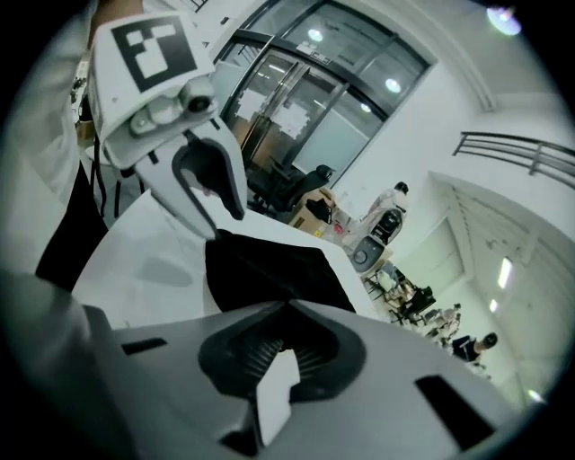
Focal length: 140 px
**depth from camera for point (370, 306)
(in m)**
0.394 meters

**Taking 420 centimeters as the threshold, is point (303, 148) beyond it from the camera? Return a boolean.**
false

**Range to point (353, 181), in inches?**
83.2 inches

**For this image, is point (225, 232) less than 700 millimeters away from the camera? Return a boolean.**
true

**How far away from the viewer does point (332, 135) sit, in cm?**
203.3 centimeters

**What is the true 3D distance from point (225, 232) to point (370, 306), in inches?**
19.8 inches

